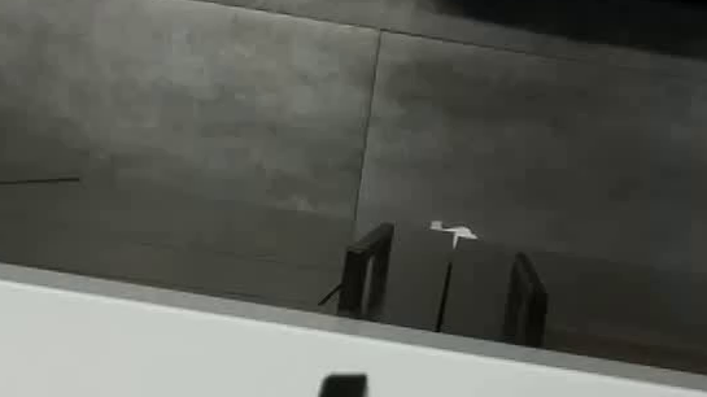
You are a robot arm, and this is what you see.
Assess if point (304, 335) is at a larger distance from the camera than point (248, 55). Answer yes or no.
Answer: No.
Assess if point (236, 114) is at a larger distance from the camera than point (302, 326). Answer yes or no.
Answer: Yes.
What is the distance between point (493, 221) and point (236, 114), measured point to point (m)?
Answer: ~0.38 meters
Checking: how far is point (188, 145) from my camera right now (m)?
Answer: Roughly 1.33 meters.
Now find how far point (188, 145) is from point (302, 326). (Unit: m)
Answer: That's roughly 0.94 meters.
